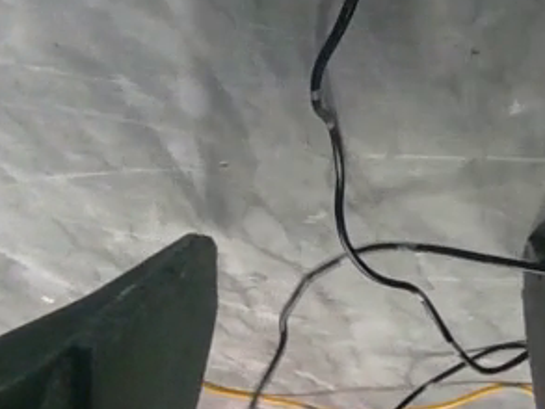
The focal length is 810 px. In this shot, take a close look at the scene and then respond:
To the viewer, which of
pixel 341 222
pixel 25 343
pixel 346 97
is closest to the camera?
pixel 25 343

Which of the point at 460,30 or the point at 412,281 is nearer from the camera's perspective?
the point at 460,30

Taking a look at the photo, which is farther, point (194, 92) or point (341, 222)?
point (341, 222)

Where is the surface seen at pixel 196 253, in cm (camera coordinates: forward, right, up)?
(13.8, -1.2, -0.8)

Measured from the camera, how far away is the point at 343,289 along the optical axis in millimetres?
174

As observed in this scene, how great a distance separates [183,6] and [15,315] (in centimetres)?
13.8

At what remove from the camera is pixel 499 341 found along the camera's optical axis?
0.18 metres

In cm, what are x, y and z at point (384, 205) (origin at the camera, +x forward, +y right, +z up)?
(14.1, 2.0, 0.0)

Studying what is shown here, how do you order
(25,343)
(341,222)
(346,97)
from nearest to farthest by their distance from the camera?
(25,343) < (346,97) < (341,222)

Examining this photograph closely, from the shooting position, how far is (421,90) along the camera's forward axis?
0.11 m

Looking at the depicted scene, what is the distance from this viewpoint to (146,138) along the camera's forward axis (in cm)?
13.6

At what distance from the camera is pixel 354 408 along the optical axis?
0.806 ft

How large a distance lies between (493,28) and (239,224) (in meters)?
0.07

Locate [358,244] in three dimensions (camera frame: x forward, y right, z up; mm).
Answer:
(155, 17, -8)

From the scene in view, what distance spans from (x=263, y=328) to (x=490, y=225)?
78 millimetres

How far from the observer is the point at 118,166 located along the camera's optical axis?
0.15m

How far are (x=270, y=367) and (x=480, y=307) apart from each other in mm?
74

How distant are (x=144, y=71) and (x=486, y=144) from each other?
52mm

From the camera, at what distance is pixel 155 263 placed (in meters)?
0.13

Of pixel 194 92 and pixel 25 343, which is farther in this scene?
pixel 194 92

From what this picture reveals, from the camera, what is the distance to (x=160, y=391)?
0.373 feet

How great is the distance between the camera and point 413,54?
0.345 feet
